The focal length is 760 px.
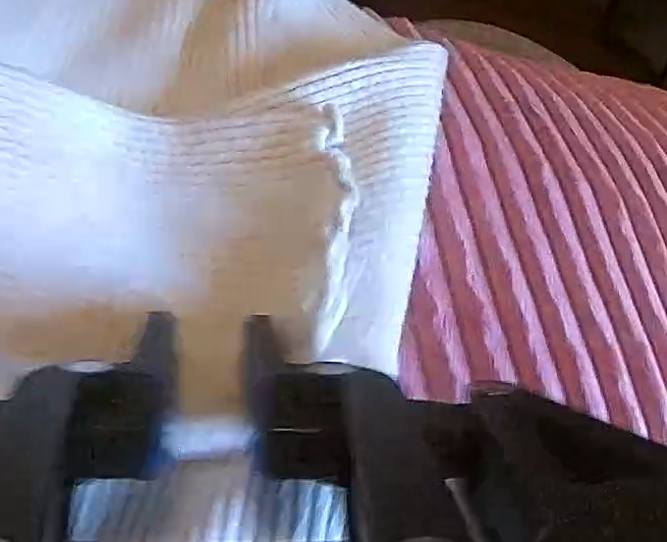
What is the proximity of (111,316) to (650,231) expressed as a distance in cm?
19.6

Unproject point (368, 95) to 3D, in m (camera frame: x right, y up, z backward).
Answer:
(0.009, 0.043, -0.185)

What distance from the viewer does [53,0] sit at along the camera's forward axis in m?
0.225

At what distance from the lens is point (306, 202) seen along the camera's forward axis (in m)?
0.168

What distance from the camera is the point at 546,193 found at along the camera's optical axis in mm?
254

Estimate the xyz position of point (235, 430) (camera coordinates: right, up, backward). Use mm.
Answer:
(-16, -28, -131)

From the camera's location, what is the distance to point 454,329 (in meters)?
0.204

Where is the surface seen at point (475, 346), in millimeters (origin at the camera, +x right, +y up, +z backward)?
(38, -21, -202)

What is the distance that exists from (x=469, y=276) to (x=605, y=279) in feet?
0.165

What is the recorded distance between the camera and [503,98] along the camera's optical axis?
0.288m

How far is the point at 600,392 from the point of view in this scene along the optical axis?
0.201 metres

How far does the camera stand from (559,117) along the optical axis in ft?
0.960

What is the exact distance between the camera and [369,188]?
0.564ft

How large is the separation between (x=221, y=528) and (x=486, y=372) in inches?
3.71

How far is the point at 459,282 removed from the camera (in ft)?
0.709
